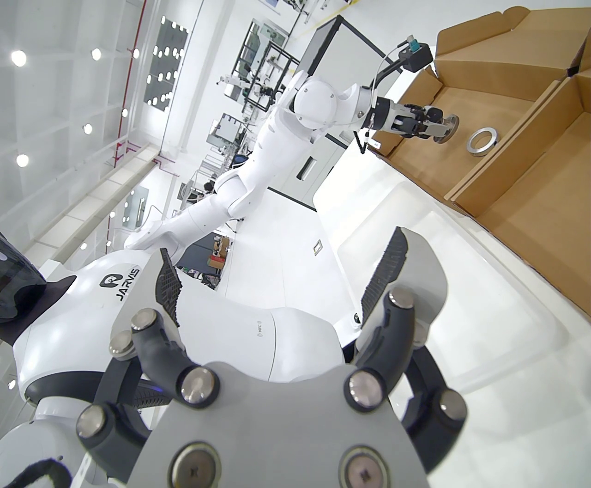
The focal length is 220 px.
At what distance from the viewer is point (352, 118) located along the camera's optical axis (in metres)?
0.390

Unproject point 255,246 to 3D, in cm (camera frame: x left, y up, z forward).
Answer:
(55.2, -19.7, 435.0)

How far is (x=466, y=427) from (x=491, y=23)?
787 millimetres

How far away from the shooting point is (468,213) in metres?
0.328

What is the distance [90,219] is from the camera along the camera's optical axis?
4659 mm

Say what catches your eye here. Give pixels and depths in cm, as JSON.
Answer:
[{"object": "red pipe", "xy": [127, 82], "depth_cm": 506.6}]

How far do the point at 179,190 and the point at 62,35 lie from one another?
363.0 cm

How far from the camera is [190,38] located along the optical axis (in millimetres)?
4708

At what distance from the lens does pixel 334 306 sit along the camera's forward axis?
5.943 feet

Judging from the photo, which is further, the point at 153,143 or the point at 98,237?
the point at 153,143

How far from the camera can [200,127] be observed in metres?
5.796

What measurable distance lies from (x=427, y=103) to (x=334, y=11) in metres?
4.853

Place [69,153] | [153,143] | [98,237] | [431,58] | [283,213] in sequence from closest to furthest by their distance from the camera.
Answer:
[431,58]
[283,213]
[69,153]
[98,237]
[153,143]

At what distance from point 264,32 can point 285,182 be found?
216.61 inches

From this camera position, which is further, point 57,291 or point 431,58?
point 57,291

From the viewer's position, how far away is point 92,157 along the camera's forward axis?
16.343 ft

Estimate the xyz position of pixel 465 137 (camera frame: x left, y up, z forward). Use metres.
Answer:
(-0.359, 0.195, 0.404)

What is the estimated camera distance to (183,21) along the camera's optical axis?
4.550 m
